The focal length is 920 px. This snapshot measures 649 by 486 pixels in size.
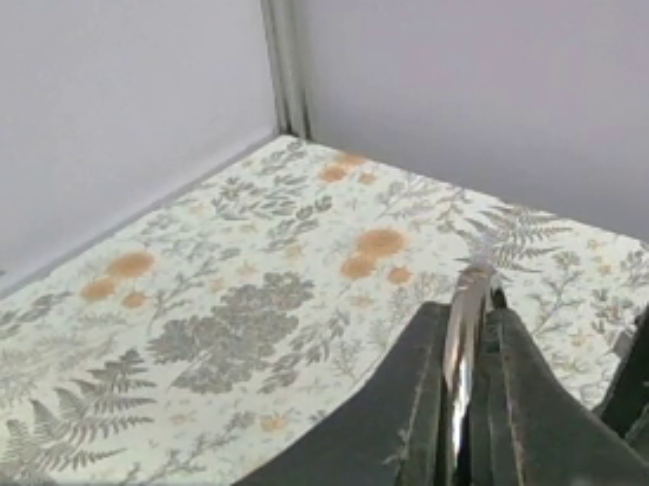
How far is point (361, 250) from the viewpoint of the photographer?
82.9 centimetres

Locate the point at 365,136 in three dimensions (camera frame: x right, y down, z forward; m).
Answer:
(0.047, -0.118, 1.021)

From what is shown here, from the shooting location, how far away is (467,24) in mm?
864

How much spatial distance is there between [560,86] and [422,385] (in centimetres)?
76.8

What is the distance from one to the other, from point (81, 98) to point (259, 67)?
0.222 metres

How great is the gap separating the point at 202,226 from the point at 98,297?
0.125 meters

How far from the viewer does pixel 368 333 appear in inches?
28.71

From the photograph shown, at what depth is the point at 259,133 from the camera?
3.450ft

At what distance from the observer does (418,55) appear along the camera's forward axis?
92.1 centimetres

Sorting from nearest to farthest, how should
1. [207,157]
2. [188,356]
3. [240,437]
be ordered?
[240,437] < [188,356] < [207,157]

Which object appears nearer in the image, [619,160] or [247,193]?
[619,160]

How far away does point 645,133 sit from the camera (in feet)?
2.596

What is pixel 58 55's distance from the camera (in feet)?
2.754

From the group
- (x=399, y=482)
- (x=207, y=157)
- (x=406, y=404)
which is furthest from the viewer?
(x=207, y=157)

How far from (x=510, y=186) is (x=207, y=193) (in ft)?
0.993

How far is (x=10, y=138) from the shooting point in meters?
0.829

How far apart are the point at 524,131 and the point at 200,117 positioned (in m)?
0.338

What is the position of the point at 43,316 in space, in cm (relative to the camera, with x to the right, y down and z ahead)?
(-22.6, 5.9, 80.4)

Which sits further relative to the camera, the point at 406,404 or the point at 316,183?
the point at 316,183

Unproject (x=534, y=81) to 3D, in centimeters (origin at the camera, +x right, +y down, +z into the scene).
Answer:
(19.6, -15.2, 84.4)

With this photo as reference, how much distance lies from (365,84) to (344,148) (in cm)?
9.3

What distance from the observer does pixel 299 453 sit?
89mm

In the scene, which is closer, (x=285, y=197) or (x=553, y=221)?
(x=553, y=221)
